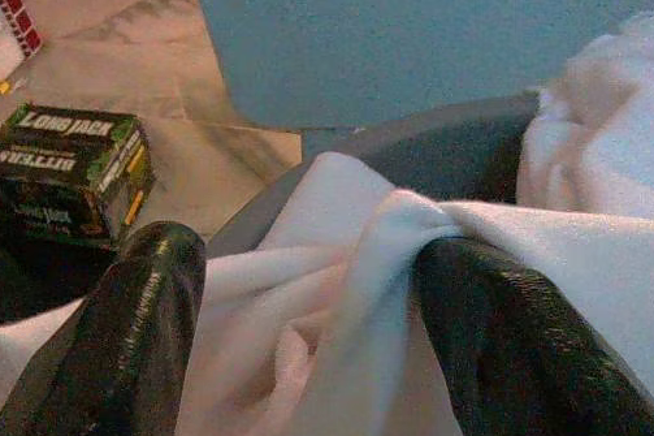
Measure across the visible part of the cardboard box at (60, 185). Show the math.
Real size ≈ 24.0 cm
Edges: (55, 240), (68, 109)
Size in the image = sqrt((68 - 55)^2 + (240 - 109)^2) = 132 px
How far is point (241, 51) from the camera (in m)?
0.390
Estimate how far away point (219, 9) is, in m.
0.369
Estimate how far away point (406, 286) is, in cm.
9.4
